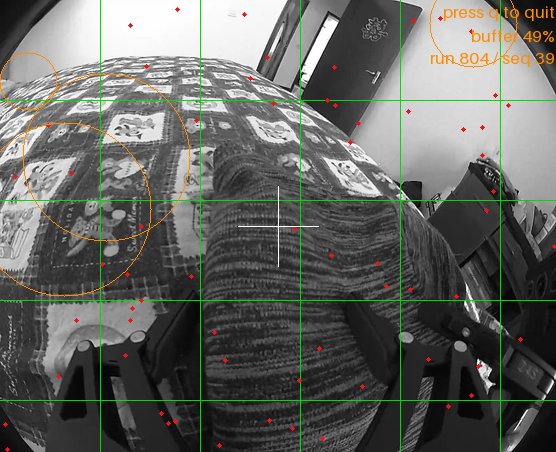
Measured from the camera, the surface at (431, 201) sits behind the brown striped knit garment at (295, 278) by 1.251 m.
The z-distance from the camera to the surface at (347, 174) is 0.326 m.
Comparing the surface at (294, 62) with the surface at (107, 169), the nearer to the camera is the surface at (107, 169).
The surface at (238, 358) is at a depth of 0.077 m.
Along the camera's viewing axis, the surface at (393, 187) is 0.358 m out.
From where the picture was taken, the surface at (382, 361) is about 0.066 m away.
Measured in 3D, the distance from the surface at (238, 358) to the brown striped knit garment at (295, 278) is 0.049 m.
